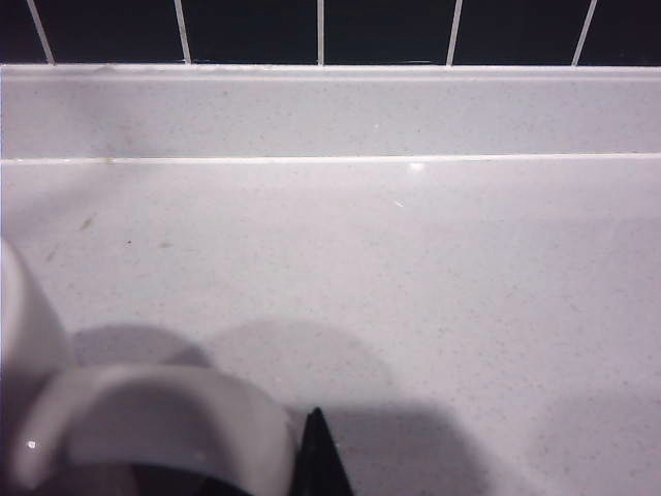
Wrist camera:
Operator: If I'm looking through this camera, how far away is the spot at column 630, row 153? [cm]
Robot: 31.4 cm from the camera.
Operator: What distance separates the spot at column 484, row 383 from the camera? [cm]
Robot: That's 17.6 cm.
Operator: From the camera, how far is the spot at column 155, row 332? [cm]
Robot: I'd estimate 19.1 cm.
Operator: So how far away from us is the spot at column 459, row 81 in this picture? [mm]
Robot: Close to 277 mm.
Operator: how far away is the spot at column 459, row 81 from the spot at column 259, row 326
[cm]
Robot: 18.6 cm
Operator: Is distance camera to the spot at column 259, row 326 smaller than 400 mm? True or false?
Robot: true
